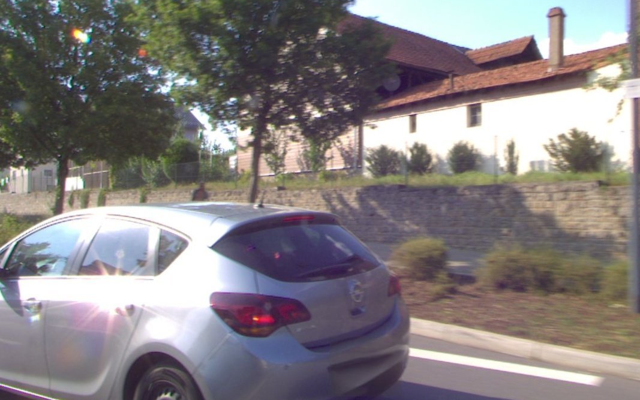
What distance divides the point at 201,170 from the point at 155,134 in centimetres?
1358

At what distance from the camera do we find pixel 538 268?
780 centimetres

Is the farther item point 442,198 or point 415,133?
point 415,133

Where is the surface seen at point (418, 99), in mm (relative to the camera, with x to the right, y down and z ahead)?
(3730, -3618, 21678)

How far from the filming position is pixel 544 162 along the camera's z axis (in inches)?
684

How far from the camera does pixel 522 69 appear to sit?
20710 millimetres

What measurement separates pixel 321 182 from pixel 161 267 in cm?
2106

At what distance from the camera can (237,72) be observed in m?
9.84

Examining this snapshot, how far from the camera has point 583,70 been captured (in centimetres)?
1626

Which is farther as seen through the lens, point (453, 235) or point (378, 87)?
point (453, 235)

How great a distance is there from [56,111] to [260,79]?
31.2ft

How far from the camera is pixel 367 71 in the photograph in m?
11.2

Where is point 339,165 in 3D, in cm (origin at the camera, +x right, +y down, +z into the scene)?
(91, -141, 2538)

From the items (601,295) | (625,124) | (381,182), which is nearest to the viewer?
(601,295)

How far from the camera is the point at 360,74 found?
11.8 m

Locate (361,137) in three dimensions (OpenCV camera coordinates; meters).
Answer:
(1.76, -2.48, 24.31)

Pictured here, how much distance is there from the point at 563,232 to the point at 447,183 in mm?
4105

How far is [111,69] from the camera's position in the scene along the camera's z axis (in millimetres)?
17636

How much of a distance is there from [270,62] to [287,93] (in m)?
2.33

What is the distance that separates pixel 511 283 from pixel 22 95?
1479 centimetres

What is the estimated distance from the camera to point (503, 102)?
18779 millimetres

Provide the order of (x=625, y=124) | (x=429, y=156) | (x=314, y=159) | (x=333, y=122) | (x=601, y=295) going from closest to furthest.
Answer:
(x=601, y=295) < (x=333, y=122) < (x=625, y=124) < (x=429, y=156) < (x=314, y=159)

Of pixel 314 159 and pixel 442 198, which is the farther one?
pixel 314 159
